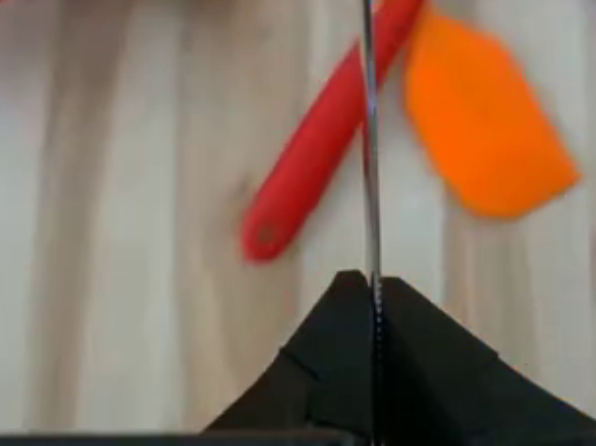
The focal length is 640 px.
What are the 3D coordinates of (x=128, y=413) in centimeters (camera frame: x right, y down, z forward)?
(-5.4, 6.1, 20.8)

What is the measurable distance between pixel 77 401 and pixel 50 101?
10.1cm

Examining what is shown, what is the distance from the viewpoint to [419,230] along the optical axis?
0.21 metres

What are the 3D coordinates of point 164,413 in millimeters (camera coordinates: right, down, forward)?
(-43, 61, 208)

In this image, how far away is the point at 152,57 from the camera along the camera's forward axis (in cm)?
21.7

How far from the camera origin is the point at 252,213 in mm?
205

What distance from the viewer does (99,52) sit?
218 millimetres

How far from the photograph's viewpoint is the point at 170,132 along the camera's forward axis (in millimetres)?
215

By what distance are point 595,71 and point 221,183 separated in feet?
0.43

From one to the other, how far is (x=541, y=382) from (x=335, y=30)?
0.14 metres

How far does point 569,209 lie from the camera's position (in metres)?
0.21

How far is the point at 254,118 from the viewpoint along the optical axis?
0.21 metres

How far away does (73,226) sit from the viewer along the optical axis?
0.21 metres

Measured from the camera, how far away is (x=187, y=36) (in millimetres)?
218

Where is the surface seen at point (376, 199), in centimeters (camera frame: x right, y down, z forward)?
(2.6, -0.8, 21.1)

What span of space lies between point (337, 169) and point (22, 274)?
0.360 ft

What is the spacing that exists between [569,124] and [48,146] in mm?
176

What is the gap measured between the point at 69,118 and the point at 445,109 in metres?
0.13
